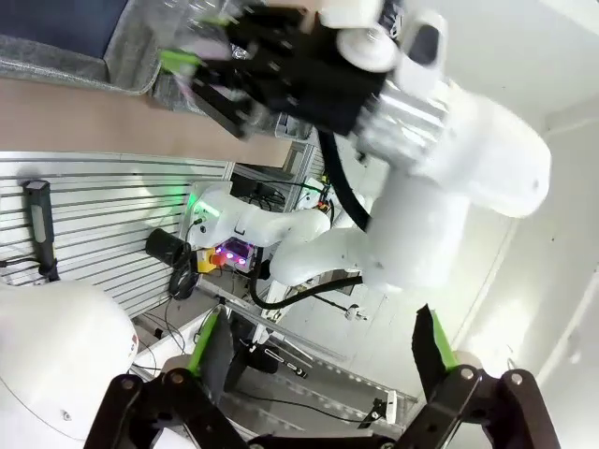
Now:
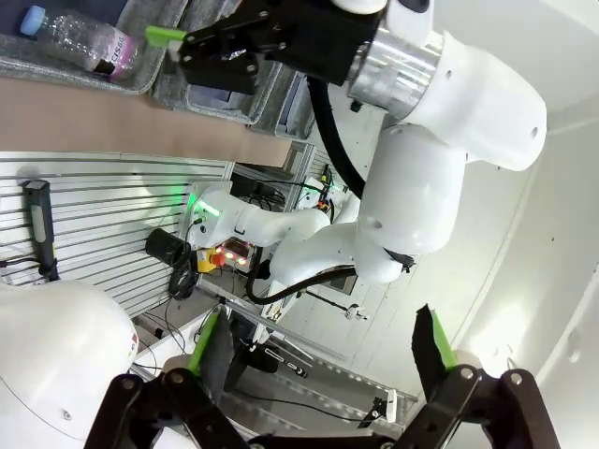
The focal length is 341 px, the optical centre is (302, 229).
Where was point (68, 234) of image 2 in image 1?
[69, 234]
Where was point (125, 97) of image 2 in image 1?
[126, 98]
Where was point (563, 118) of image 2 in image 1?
[563, 118]
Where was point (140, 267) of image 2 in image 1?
[141, 267]
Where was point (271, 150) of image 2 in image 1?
[272, 150]
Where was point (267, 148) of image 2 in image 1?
[267, 148]
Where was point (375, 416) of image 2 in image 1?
[375, 417]
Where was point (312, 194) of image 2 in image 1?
[312, 194]
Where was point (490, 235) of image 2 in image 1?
[490, 235]
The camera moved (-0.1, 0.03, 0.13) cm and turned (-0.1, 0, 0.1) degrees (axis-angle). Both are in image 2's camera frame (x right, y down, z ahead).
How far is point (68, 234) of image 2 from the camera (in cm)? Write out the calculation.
In image 1: (69, 234)
Lens distortion: too large to triangulate
Estimated depth ~ 58.2 cm
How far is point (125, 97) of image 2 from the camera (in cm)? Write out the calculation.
In image 1: (126, 98)
Lens distortion: too large to triangulate
Estimated depth ~ 43.3 cm
